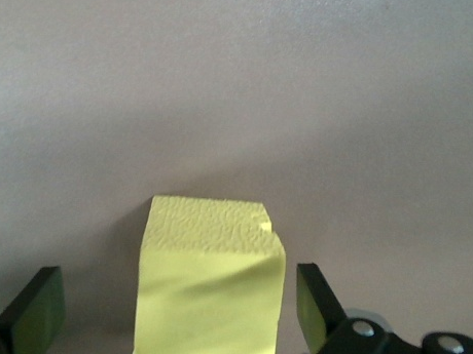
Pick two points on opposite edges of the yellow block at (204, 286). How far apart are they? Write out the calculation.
Actual span: about 5.7 cm
Edge pixels: (139, 282), (282, 292)
Span in the image = sqrt((282 - 139)^2 + (292 - 282)^2) = 143 px
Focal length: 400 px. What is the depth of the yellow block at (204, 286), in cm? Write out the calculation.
Depth = focal length * actual span / span in the image = 400 * 5.7 / 143 = 15.9 cm
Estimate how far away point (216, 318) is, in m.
0.160
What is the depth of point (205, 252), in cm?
15.7
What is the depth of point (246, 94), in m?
0.206
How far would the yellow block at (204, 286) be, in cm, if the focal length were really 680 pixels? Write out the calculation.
Depth = focal length * actual span / span in the image = 680 * 5.7 / 143 = 27.1 cm
